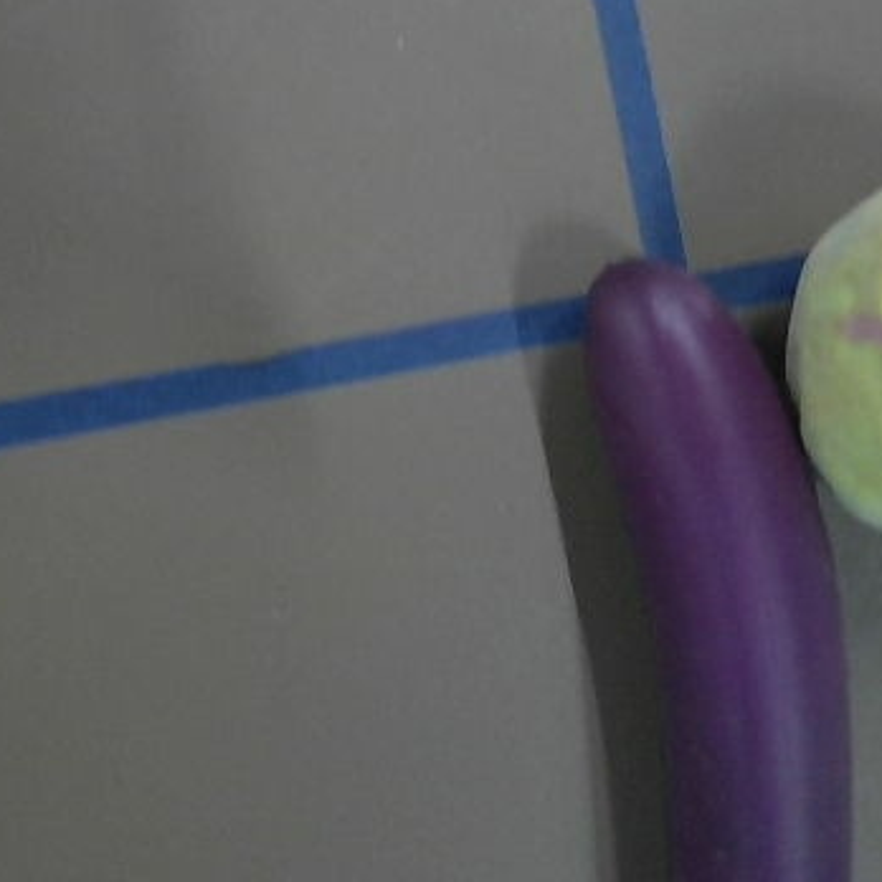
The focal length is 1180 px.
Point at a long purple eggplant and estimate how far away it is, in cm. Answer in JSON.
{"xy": [710, 465], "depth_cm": 23.7}
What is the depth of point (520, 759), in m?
0.267
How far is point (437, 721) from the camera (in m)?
0.264
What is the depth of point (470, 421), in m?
0.265
